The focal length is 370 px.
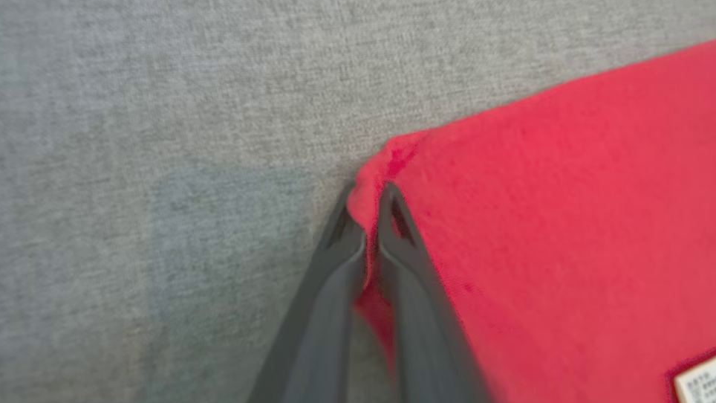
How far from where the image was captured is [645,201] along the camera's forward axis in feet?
0.333

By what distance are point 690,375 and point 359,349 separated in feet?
0.300

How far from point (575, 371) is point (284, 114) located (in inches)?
3.88

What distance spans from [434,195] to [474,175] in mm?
12

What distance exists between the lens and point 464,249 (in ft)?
0.305

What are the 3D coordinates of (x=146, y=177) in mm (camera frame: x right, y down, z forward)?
(-46, -5, 79)

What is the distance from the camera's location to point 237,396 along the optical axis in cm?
8.5

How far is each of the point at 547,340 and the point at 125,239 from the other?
10.4 centimetres

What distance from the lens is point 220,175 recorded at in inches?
3.23

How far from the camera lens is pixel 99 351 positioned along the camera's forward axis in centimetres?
7.9

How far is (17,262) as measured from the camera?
76 mm

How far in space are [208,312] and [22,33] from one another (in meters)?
0.073

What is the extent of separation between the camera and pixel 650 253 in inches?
3.97

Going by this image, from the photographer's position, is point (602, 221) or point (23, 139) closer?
point (23, 139)

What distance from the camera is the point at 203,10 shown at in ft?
0.262

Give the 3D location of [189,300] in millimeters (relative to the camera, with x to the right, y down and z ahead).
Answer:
(-37, 22, 82)

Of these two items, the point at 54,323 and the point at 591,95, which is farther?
the point at 591,95

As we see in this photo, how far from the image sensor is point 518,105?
0.096 metres

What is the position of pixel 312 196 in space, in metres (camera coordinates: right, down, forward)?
(-0.011, -0.001, 0.086)

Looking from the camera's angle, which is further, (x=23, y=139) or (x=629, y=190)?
(x=629, y=190)

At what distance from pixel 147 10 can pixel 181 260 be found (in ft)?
0.186
